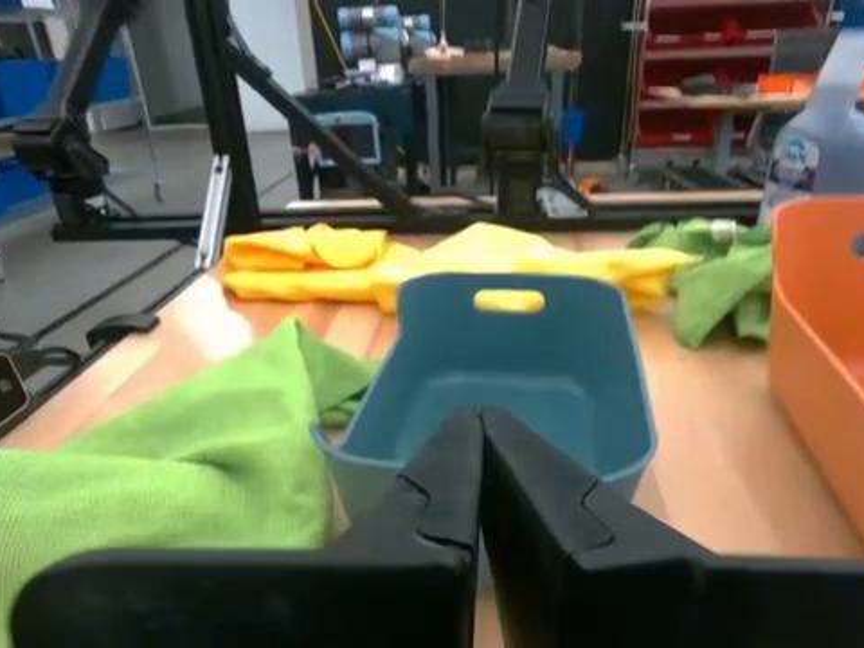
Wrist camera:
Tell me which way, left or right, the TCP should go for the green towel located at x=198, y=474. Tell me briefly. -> Looks like left.
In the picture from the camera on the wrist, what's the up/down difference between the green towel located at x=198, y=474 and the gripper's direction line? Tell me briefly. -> 11.0 cm down relative to the gripper axis.
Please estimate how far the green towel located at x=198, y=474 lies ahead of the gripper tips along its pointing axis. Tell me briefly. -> 14.3 cm or so.
